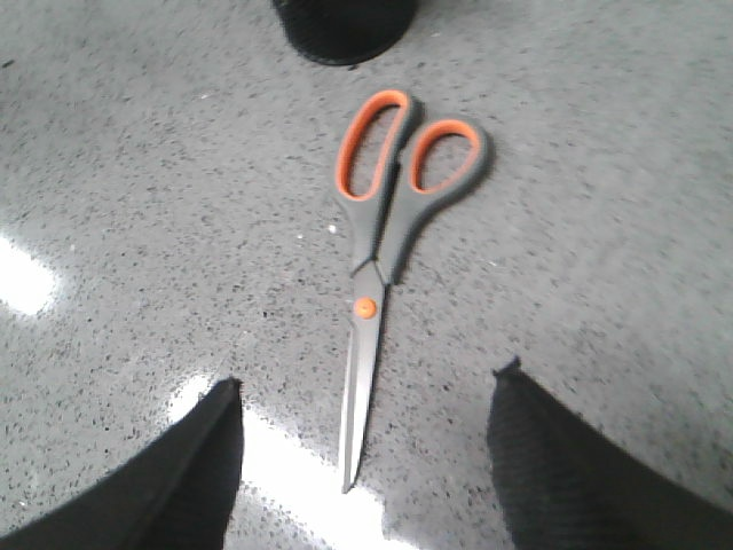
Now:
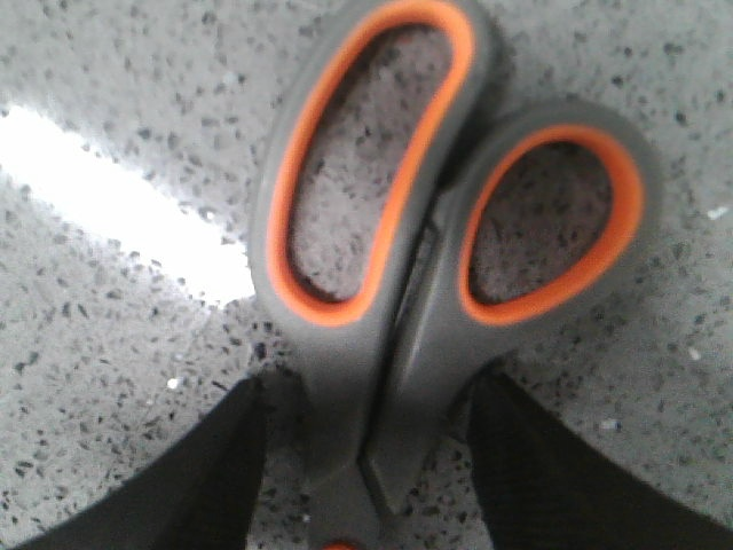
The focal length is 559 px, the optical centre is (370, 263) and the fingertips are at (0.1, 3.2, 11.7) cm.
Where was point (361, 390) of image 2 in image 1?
[373, 225]
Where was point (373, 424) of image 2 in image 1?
[378, 241]
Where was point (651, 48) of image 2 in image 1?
[474, 97]
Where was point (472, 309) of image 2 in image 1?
[416, 188]
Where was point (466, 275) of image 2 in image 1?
[414, 178]
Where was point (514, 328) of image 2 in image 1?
[434, 193]
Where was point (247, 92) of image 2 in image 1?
[325, 138]
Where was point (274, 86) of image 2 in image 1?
[335, 135]
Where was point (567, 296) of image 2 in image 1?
[456, 179]
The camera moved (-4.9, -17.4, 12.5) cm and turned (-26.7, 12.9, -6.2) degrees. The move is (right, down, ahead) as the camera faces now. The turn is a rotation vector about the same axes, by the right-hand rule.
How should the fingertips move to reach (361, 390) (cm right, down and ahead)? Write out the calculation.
Same point in image 1: (373, 225)
Lens distortion: small
With the camera's turn undone = (373, 225) rotated by (26.7, -12.9, 6.2) degrees = (254, -80)
Shift in y = -80 - 390 = -470 px
Pixels from centre = -80 - 263 = -343 px
Depth = (focal length * move down - pixels from centre * move ahead) / shift = (559 * (-17.4) - (-343) * 12.5) / (-470) = (-9726.6 - (-4287.5)) / (-470) = -5439.1 / (-470) = 11.6 cm
Right of the camera = (x - centre x) * depth / focal length = (361 - 370) * 11.6 / 559 = -0.2 cm
Down from the camera = (y - centre y) * depth / focal length = (390 - 263) * 11.6 / 559 = 2.6 cm
From the fingertips = (right, down, depth) - fingertips = (-0.2, 2.6, 11.6) - (0.1, 3.2, 11.7) = (-0.3, -0.6, -0.1) cm
Would the fingertips close on that exact spot? yes
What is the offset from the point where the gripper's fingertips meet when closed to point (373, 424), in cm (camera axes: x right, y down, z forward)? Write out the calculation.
Same point in image 1: (378, 241)
Lens distortion: small
With the camera's turn undone = (378, 241) rotated by (26.7, -12.9, 6.2) degrees = (259, -58)
Shift in y = -58 - 424 = -482 px
Pixels from centre = -58 - 263 = -321 px
Depth = (focal length * move down - pixels from centre * move ahead) / shift = (559 * (-17.4) - (-321) * 12.5) / (-482) = (-9726.6 - (-4012.5)) / (-482) = -5714.1 / (-482) = 11.9 cm
Right of the camera = (x - centre x) * depth / focal length = (373 - 370) * 11.9 / 559 = 0.1 cm
Down from the camera = (y - centre y) * depth / focal length = (424 - 263) * 11.9 / 559 = 3.4 cm
From the fingertips = (right, down, depth) - fingertips = (0.1, 3.4, 11.9) - (0.1, 3.2, 11.7) = (0.0, 0.2, 0.2) cm
Would the fingertips close on that exact spot? yes
